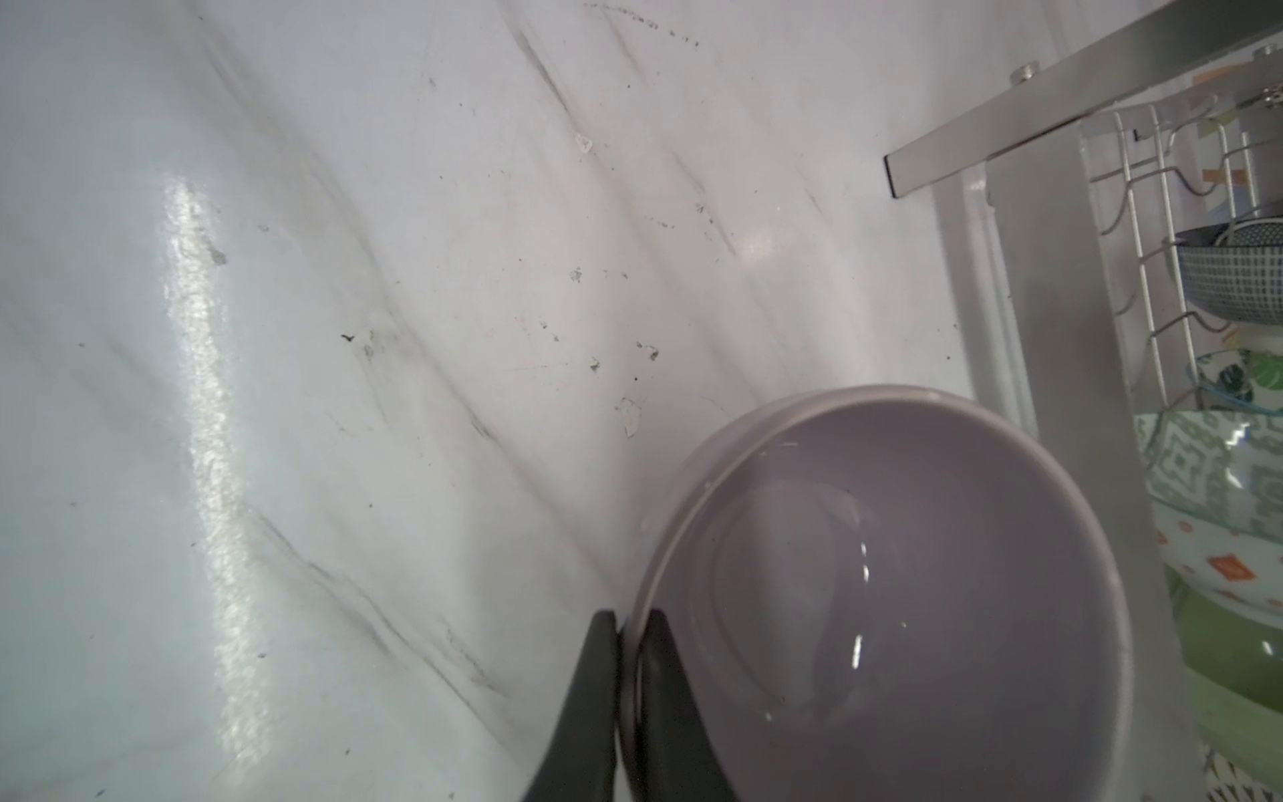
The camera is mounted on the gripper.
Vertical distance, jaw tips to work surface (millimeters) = 63
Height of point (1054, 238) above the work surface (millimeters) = 58
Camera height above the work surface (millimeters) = 153
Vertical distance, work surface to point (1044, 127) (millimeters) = 61
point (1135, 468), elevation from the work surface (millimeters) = 68
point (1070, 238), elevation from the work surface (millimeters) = 63
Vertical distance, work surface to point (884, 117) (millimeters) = 0
